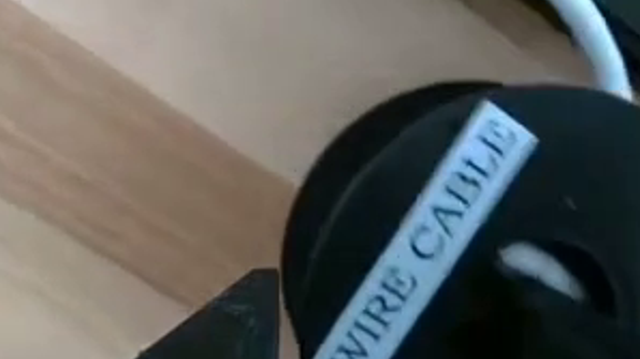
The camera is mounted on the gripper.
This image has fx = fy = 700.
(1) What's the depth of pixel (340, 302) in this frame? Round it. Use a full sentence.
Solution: In camera coordinates, pixel (340, 302) has a depth of 10 cm.
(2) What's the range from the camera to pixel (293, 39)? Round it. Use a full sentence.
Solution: The estimated depth of pixel (293, 39) from the camera is 12 cm.
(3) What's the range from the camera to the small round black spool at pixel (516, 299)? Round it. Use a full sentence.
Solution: The small round black spool at pixel (516, 299) sits 10 cm from the camera.
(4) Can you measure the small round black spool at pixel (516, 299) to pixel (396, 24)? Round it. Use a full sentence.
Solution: The distance from the small round black spool at pixel (516, 299) to pixel (396, 24) is 5 cm.
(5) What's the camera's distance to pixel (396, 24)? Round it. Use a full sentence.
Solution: Along the camera's viewing axis, pixel (396, 24) is 12 cm out.
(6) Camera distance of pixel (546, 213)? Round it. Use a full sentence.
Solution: The estimated depth of pixel (546, 213) from the camera is 10 cm.
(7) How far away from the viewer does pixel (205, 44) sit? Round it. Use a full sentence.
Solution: Pixel (205, 44) appears at a camera distance of 12 cm.
